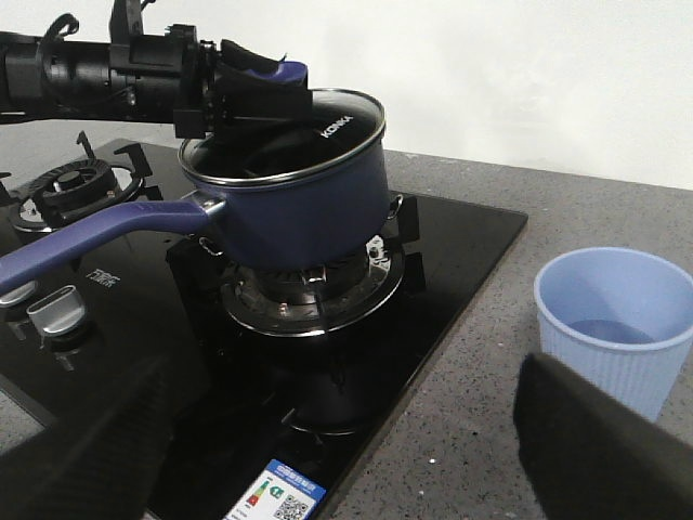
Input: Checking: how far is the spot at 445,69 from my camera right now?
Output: Approximately 61.3 cm.
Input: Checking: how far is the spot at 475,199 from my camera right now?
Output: Approximately 58.6 cm.
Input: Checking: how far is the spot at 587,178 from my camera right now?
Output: Approximately 58.4 cm.
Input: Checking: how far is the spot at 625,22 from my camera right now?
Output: Approximately 48.8 cm.
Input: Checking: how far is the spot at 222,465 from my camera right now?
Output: Approximately 35.5 cm.
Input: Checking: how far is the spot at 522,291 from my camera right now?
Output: Approximately 45.7 cm.
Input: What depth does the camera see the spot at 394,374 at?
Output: Roughly 39.8 cm from the viewpoint.
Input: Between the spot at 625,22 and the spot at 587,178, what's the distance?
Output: Roughly 16.1 cm in a straight line.
